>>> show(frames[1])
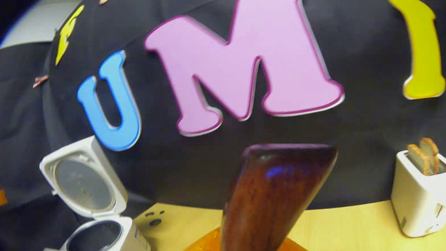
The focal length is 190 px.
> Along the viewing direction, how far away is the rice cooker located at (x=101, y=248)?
25.6 cm
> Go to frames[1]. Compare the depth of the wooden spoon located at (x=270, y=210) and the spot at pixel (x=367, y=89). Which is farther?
the spot at pixel (x=367, y=89)
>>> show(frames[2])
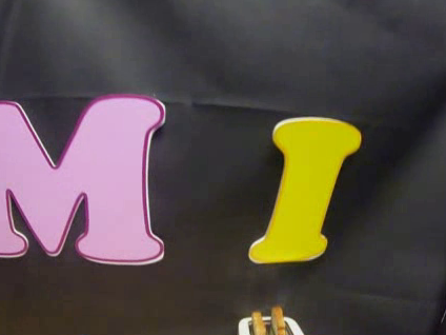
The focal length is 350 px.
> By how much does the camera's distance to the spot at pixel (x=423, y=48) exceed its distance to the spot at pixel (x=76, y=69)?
8.8 cm
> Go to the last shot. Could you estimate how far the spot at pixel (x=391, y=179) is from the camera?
60.4 cm
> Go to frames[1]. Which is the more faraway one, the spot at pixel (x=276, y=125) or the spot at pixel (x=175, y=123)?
the spot at pixel (x=175, y=123)
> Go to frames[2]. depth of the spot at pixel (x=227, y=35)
54.8 cm
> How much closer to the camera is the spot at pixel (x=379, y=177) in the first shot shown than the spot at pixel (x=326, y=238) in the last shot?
27.6 cm
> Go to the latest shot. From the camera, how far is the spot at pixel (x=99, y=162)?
52.4 cm
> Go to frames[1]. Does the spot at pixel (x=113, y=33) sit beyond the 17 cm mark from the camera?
yes
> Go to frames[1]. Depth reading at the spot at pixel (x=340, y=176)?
39.2 cm
